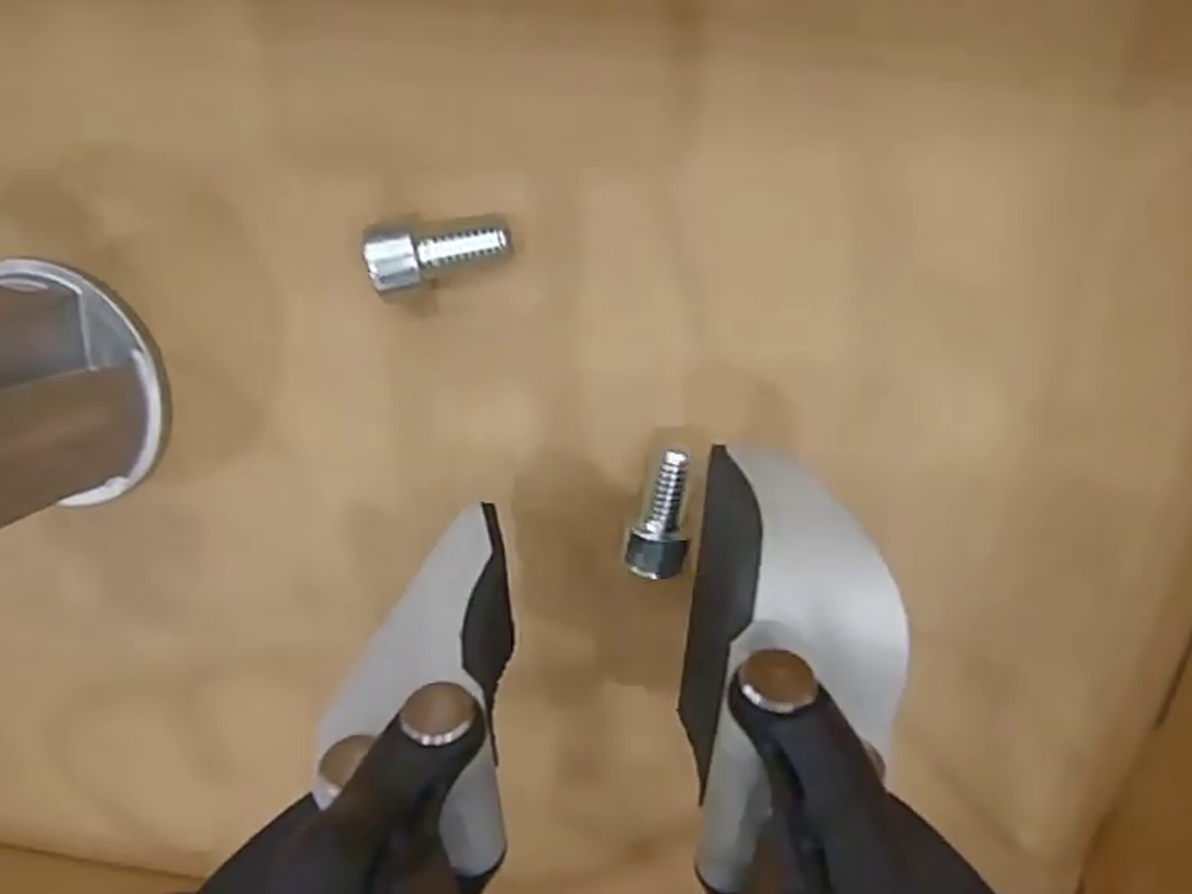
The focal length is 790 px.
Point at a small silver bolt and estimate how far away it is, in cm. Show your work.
Pixel: (404, 258)
Endpoints: (365, 265), (508, 230)
Size in pixels = sqrt((508 - 365)^2 + (265 - 230)^2) = 147 px
Actual size: about 2.5 cm
Depth = focal length * actual size / size in pixels = 790 * 2.5 / 147 = 13.4 cm
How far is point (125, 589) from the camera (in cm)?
16.1
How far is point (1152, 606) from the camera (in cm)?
14.4
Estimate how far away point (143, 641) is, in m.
0.165
